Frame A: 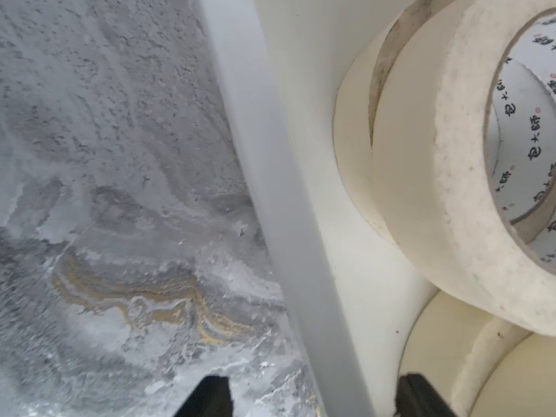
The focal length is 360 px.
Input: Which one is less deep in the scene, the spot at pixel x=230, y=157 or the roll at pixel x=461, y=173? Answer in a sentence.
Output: In the comparison between the spot at pixel x=230, y=157 and the roll at pixel x=461, y=173, the closer to the camera is the roll at pixel x=461, y=173.
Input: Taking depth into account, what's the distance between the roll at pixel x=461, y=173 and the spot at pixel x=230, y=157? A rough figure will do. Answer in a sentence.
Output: Measured in 3D, the distance from the roll at pixel x=461, y=173 to the spot at pixel x=230, y=157 is 9 centimeters.
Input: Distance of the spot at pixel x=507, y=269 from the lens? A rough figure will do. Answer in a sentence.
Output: The range from the camera to the spot at pixel x=507, y=269 is 9 centimeters.
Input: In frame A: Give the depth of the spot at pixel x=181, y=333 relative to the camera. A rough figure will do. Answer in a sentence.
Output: The spot at pixel x=181, y=333 is at a depth of 15 centimeters.
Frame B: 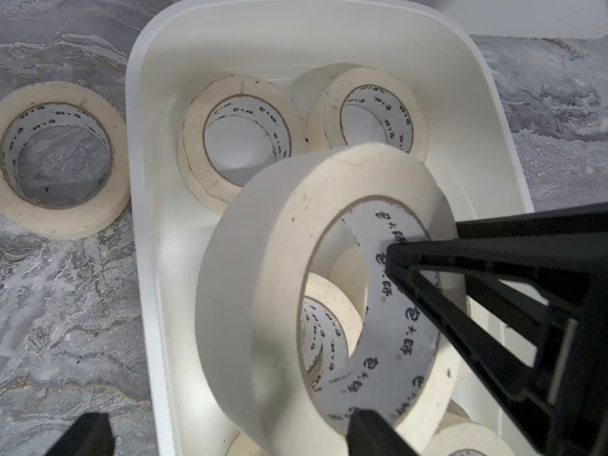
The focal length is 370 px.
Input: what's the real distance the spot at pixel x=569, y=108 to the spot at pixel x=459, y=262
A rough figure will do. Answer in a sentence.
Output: Measured point to point, the spot at pixel x=569, y=108 and the spot at pixel x=459, y=262 are 49 centimeters apart.
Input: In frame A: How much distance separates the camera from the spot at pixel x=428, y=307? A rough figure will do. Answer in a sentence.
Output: In camera coordinates, the spot at pixel x=428, y=307 has a depth of 15 centimeters.
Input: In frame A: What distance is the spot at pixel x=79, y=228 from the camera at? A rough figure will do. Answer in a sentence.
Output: The depth of the spot at pixel x=79, y=228 is 14 centimeters.
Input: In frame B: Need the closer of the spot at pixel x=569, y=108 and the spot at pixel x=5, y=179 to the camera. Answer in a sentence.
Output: The spot at pixel x=569, y=108 and the spot at pixel x=5, y=179 differ in depth, and the closer of them is the spot at pixel x=5, y=179.
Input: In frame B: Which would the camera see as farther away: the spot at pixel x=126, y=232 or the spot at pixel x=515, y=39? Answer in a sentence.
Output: For the spot at pixel x=126, y=232 versus the spot at pixel x=515, y=39, the deeper object is the spot at pixel x=515, y=39.
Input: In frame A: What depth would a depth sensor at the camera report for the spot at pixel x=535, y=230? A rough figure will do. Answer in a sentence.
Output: The camera depth at the spot at pixel x=535, y=230 is 13 centimeters.
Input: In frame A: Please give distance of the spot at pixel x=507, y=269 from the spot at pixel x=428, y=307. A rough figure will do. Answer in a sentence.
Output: The segment joining the spot at pixel x=507, y=269 and the spot at pixel x=428, y=307 has a length of 6 centimeters.
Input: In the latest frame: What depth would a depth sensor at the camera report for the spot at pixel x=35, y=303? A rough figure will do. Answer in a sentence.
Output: Along the camera's viewing axis, the spot at pixel x=35, y=303 is 25 centimeters out.
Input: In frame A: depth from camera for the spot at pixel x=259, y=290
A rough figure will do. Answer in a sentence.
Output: The spot at pixel x=259, y=290 appears at a camera distance of 16 centimeters.
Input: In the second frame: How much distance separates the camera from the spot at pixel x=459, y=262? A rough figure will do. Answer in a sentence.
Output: Relative to the camera, the spot at pixel x=459, y=262 sits at a depth of 18 centimeters.
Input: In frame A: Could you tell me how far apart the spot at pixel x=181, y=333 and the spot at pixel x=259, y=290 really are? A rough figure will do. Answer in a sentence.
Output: Measured point to point, the spot at pixel x=181, y=333 and the spot at pixel x=259, y=290 are 4 centimeters apart.
